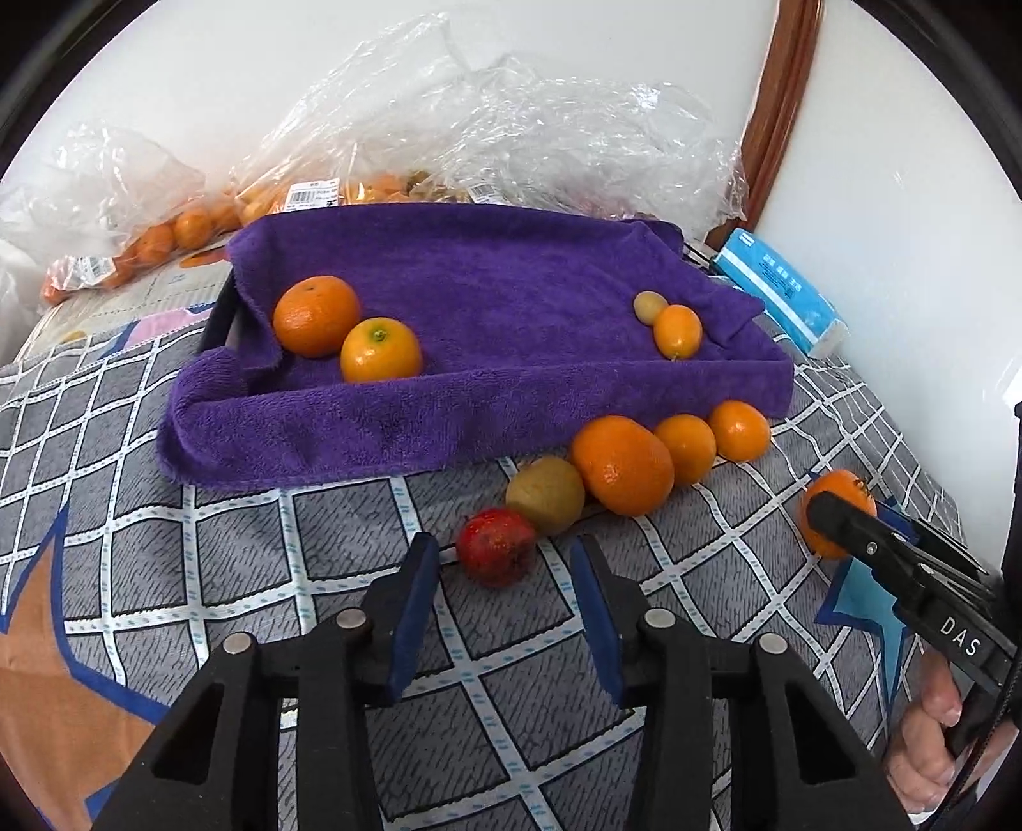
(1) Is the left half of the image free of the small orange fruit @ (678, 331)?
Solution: yes
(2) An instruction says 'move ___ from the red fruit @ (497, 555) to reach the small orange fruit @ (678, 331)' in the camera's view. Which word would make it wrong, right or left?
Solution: left
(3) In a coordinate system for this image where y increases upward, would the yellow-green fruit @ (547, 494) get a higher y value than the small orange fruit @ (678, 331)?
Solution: no
